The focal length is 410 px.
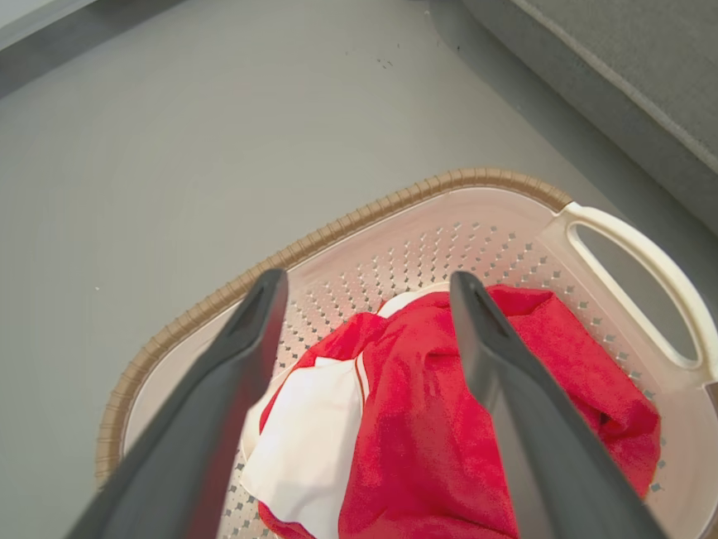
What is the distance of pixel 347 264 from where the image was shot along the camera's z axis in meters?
0.267

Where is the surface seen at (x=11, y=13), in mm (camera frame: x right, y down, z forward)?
(-374, -275, 408)

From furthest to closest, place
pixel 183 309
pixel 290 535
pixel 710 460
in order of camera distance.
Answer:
pixel 183 309
pixel 290 535
pixel 710 460

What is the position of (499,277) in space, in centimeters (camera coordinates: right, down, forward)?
(10.8, 0.6, 31.2)

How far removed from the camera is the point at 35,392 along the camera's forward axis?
359 mm

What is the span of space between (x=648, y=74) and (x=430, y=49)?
0.853ft

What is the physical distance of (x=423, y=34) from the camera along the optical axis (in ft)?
1.584

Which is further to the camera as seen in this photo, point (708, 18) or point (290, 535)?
point (290, 535)

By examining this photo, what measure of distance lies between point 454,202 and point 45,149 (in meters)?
0.473

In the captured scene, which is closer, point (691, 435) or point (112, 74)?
point (691, 435)

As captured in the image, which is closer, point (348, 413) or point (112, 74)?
point (348, 413)

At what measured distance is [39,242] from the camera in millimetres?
410

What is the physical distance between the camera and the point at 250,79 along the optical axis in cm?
47.0

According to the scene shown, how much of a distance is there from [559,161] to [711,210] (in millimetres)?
142

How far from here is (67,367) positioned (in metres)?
0.366

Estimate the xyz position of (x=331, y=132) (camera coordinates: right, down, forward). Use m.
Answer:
(-0.030, -0.151, 0.441)

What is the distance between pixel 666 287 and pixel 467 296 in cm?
16.6

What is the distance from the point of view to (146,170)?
0.434 metres

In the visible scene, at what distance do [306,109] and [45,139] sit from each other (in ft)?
1.008

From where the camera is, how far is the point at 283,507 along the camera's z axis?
0.303m

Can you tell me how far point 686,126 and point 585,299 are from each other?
0.153 m

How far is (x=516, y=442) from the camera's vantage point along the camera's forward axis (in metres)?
0.066

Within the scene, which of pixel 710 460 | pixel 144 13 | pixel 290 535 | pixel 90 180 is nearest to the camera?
pixel 710 460
